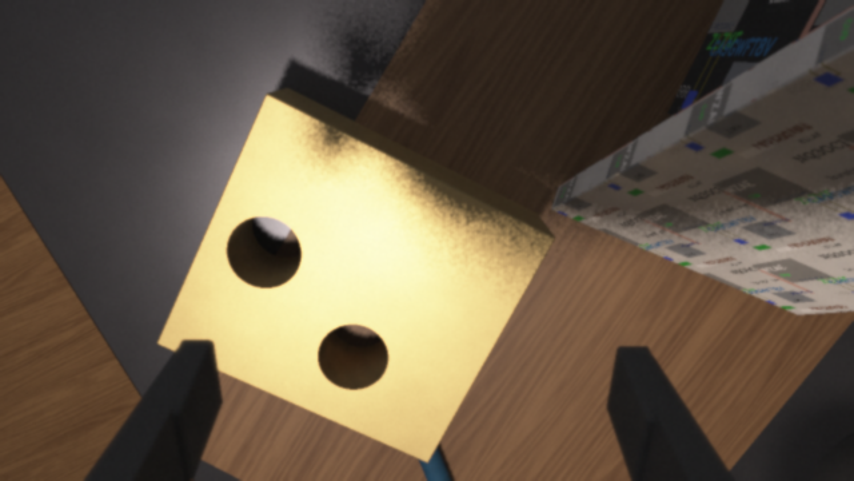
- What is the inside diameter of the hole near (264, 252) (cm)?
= 2.8
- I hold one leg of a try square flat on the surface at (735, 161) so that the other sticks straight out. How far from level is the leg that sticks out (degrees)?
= 25
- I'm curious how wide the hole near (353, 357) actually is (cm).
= 2.7
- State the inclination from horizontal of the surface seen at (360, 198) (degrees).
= 0
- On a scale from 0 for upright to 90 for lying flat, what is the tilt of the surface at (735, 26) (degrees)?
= 0
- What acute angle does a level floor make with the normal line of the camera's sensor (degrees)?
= 75
